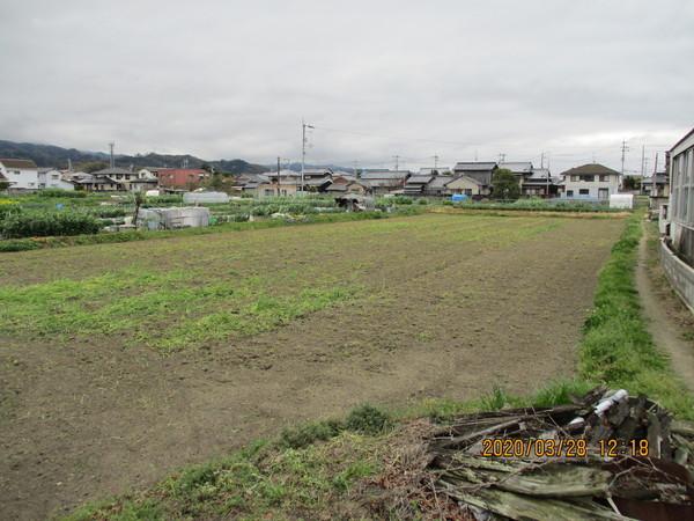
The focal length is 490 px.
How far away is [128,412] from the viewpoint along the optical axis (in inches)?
181

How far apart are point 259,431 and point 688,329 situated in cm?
651

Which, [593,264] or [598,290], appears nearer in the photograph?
[598,290]

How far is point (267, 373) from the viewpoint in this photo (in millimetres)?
5613

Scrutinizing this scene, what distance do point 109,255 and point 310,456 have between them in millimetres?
14296

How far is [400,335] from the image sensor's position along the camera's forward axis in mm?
7172

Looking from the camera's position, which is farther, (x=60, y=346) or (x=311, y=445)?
(x=60, y=346)

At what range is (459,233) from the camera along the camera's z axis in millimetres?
24594

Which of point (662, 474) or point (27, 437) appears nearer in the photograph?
point (662, 474)

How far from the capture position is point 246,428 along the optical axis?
4.29 m

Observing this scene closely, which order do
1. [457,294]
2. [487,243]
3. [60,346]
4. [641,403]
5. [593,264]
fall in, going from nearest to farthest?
[641,403]
[60,346]
[457,294]
[593,264]
[487,243]

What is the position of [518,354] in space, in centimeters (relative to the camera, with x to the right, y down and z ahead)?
(220, 121, 633)

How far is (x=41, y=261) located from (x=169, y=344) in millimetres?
10510

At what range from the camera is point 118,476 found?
3590 mm

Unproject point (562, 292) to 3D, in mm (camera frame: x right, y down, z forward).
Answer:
(4533, 668, 10375)

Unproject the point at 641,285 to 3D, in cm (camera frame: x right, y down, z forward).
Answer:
(651, 55, 1091)

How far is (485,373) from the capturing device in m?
5.64

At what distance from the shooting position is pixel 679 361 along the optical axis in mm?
5855

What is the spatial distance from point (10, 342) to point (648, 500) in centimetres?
743

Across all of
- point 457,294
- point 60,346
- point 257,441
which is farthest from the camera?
point 457,294

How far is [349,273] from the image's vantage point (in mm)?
12461

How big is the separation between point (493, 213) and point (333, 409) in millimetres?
41069

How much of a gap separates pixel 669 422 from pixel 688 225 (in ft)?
29.1
